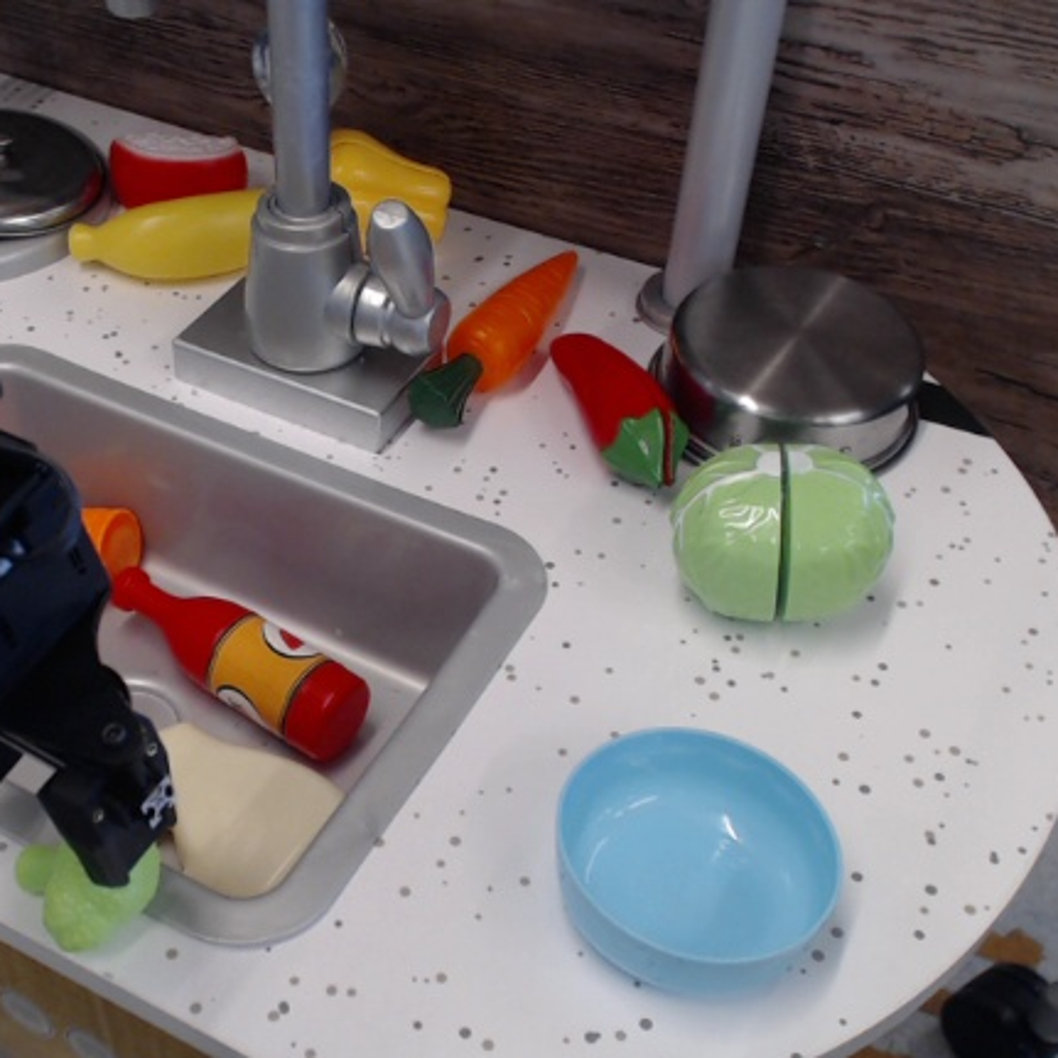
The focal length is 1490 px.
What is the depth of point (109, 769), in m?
0.34
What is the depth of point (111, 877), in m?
0.37
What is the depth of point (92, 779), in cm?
34.2
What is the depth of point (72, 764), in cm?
34.5
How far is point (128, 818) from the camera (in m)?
0.36
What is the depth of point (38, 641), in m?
0.35
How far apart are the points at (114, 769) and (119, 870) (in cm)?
5.0
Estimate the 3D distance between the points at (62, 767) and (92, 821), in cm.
1.5
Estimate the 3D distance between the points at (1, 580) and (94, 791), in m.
0.05
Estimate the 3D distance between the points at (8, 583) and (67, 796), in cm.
5.1
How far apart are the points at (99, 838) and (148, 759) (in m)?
0.02
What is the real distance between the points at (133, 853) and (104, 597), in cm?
7.0
